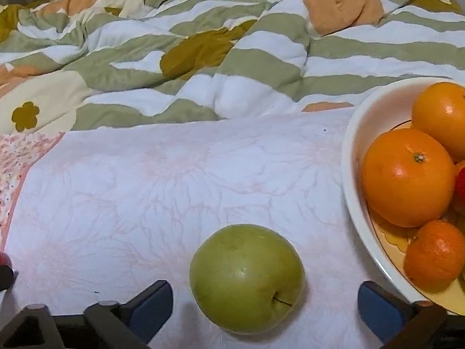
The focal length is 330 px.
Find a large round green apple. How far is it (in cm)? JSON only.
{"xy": [246, 277], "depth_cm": 14.2}
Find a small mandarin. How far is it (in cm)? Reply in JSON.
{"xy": [435, 257], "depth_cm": 15.1}
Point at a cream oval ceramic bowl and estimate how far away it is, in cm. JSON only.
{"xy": [352, 165], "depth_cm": 18.3}
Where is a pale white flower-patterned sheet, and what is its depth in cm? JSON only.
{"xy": [152, 199], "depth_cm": 21.7}
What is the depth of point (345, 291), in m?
0.180
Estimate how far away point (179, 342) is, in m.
0.169
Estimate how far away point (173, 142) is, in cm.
25.1
